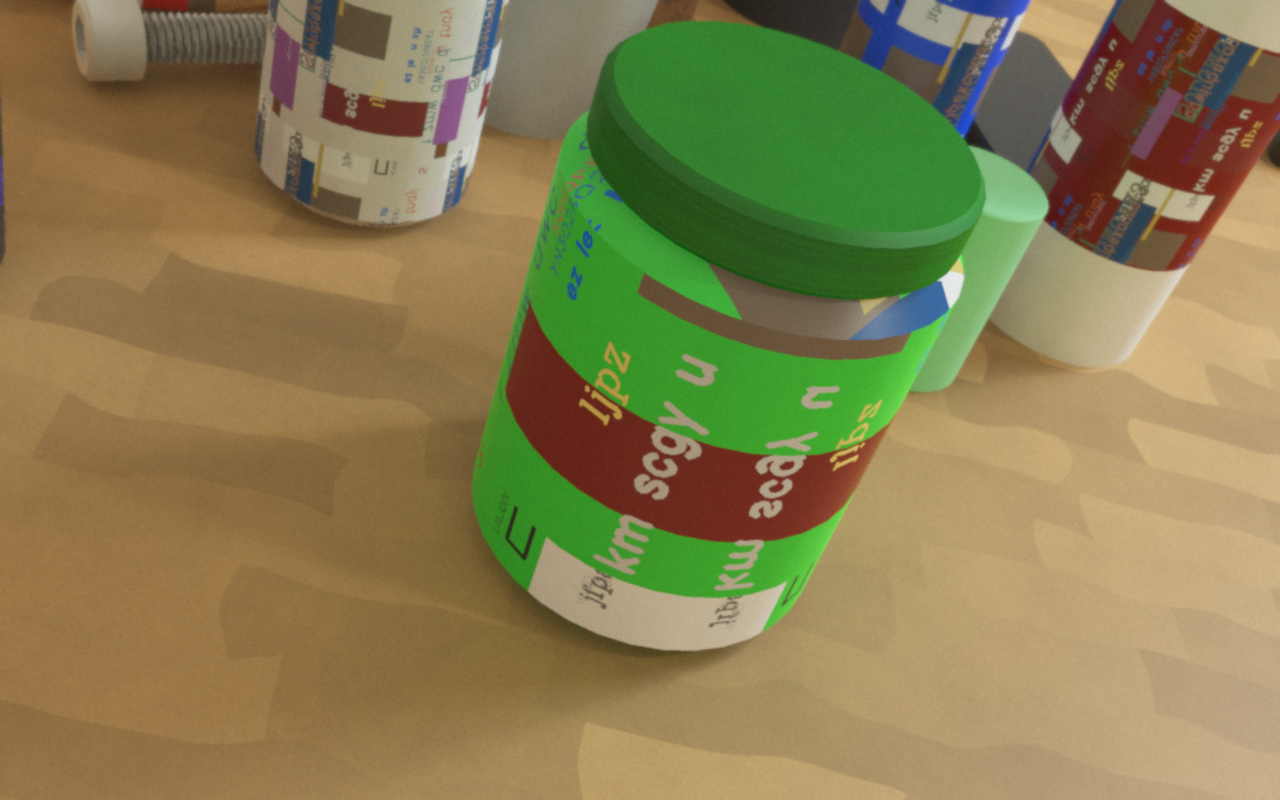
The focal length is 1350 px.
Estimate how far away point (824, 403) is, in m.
0.252
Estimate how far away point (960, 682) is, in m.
0.320
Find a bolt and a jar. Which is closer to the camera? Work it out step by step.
Bolt: pixel (161, 38), depth ~ 40.9 cm
Jar: pixel (717, 329), depth ~ 23.9 cm
Comparison: 23.9 < 40.9
Closer to the camera: jar
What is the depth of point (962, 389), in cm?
41.3
